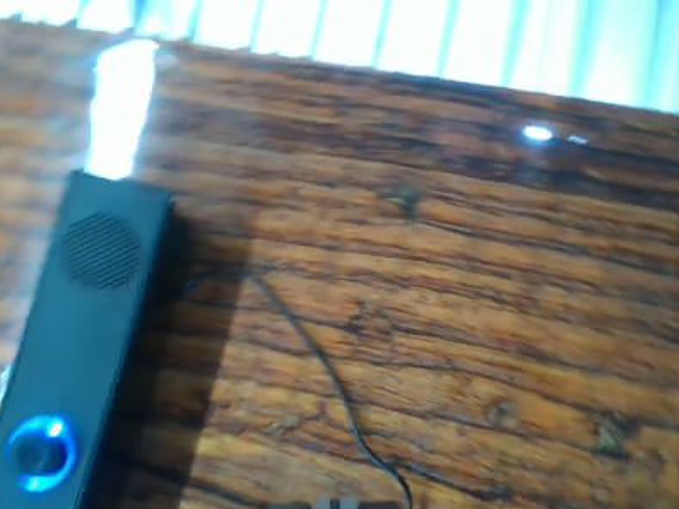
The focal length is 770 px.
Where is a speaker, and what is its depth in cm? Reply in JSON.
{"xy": [106, 263], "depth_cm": 42.0}
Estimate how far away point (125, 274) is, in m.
0.418
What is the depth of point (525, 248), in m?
0.446
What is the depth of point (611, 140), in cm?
44.5
